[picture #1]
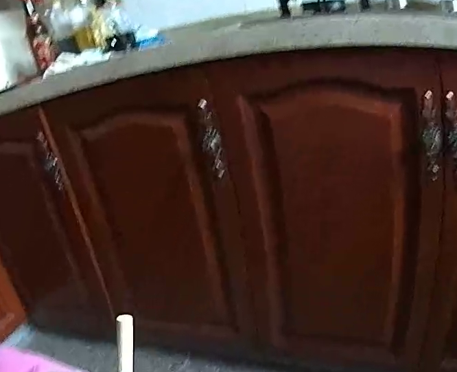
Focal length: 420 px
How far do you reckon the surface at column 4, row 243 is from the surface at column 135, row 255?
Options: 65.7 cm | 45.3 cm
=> 45.3 cm
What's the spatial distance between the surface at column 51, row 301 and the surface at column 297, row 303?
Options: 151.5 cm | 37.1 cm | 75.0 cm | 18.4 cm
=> 75.0 cm
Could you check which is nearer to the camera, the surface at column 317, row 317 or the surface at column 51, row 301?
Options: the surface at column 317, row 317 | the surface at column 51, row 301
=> the surface at column 317, row 317
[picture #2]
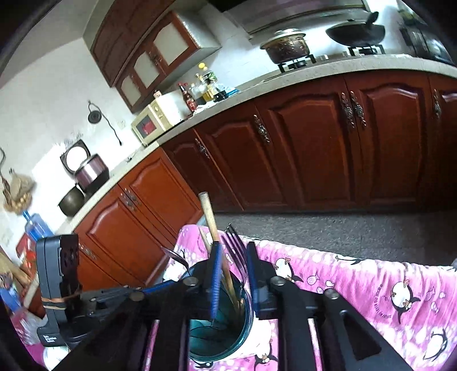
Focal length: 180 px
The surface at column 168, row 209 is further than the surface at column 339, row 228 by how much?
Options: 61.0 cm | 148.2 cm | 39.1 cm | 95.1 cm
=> 39.1 cm
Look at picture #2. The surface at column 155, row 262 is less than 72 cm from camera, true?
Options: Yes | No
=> No
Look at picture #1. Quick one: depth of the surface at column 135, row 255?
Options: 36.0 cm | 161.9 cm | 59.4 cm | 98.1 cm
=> 98.1 cm
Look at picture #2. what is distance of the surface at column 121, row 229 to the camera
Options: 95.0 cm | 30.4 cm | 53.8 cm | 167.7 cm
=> 95.0 cm
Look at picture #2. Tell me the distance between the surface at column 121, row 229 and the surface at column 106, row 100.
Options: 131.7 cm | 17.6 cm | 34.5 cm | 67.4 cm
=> 131.7 cm
